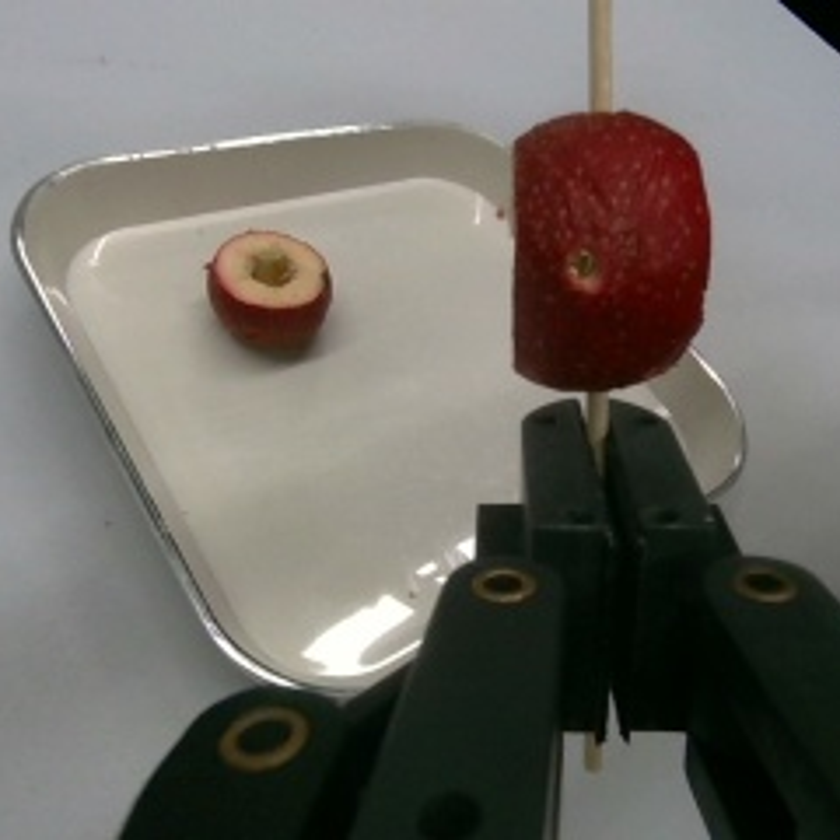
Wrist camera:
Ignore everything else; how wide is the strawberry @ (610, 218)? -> approximately 21 millimetres
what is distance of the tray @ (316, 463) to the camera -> approximately 177 millimetres
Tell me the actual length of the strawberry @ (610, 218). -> approximately 30 millimetres
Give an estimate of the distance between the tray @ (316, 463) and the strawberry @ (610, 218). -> approximately 117 millimetres
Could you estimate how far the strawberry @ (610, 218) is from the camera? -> approximately 80 millimetres
